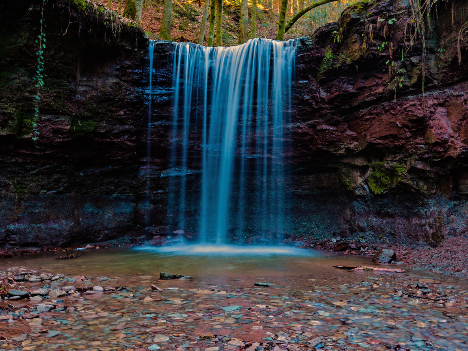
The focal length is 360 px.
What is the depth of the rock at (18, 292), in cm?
410.2
